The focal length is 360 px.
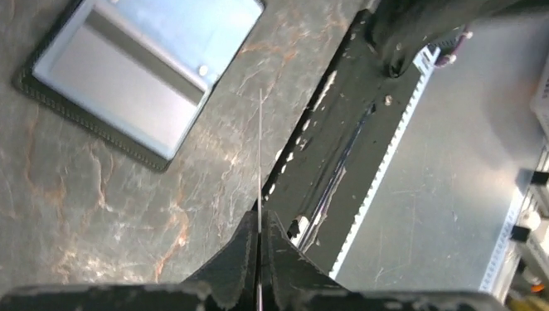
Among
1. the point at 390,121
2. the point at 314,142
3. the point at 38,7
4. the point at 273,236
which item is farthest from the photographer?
the point at 390,121

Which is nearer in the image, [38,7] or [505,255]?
[38,7]

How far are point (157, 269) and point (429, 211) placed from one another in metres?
0.35

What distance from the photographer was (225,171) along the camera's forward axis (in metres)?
0.28

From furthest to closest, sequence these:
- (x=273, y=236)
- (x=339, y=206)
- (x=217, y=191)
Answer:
1. (x=339, y=206)
2. (x=217, y=191)
3. (x=273, y=236)

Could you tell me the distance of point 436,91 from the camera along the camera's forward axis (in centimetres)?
45.0

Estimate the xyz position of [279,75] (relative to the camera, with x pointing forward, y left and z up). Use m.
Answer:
(0.308, -0.004, 0.067)

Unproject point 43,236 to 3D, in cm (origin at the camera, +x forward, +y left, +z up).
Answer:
(21.2, 14.1, -5.0)

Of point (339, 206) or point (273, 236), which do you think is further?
point (339, 206)

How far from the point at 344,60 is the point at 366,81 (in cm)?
3.6

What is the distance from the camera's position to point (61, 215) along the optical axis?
0.713 ft

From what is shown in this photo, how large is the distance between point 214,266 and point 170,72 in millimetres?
186

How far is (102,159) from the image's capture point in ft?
0.75

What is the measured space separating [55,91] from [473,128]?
513 mm

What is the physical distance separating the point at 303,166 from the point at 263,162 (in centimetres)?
4.5

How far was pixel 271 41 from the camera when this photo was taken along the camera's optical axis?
0.30 meters

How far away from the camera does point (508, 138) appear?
0.59 metres

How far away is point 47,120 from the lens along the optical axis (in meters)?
0.21

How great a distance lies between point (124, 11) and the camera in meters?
0.22

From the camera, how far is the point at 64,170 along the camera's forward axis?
21.6 centimetres

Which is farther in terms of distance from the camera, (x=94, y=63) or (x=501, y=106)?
(x=501, y=106)

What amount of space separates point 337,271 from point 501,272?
42.0 cm

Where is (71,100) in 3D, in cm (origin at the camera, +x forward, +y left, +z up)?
(20.9, 12.0, 3.2)
